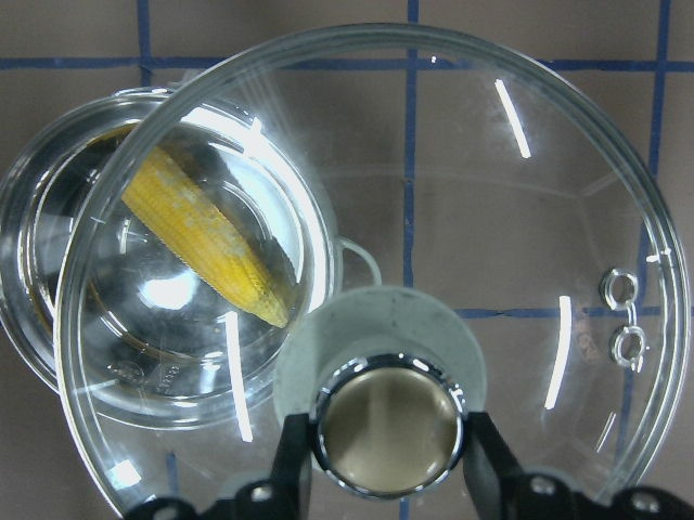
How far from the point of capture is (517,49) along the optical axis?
462 millimetres

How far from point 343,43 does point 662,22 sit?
43.3cm

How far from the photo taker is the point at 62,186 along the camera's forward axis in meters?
0.364

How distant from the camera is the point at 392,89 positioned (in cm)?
46.4

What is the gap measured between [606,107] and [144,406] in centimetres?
47.4

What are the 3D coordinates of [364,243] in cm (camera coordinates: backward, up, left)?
(-48.7, 1.6, -1.5)

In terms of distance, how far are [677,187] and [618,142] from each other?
1.235 feet

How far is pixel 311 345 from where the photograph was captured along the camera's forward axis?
0.516 feet

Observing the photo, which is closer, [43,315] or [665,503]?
[665,503]

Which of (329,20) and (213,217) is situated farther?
(329,20)

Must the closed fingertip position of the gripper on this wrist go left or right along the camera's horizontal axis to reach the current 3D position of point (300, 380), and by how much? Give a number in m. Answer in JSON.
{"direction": "left", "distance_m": 0.027}

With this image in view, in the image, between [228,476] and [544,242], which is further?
[544,242]

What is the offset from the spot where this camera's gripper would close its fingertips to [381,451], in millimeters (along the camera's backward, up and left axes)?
(24, 6, 3)

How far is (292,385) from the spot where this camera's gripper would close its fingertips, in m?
0.035

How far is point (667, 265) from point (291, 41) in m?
0.162

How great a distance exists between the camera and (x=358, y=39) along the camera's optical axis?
0.177 m

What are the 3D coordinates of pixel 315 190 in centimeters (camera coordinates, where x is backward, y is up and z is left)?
(-34.5, 4.8, 2.3)

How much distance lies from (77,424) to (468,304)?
38.0 centimetres

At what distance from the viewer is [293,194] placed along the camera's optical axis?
35.1 cm

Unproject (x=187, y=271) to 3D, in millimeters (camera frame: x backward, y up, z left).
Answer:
(-382, -9, 123)

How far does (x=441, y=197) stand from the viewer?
0.482 metres

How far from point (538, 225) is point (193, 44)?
0.362m

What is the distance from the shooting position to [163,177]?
378 mm

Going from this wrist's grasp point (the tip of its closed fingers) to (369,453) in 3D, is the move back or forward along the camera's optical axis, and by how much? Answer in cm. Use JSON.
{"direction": "back", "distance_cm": 2.4}

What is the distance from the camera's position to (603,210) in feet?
1.602

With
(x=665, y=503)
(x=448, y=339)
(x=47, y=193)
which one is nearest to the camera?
(x=665, y=503)

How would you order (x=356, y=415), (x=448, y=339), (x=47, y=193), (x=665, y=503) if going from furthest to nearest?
(x=47, y=193) → (x=448, y=339) → (x=356, y=415) → (x=665, y=503)
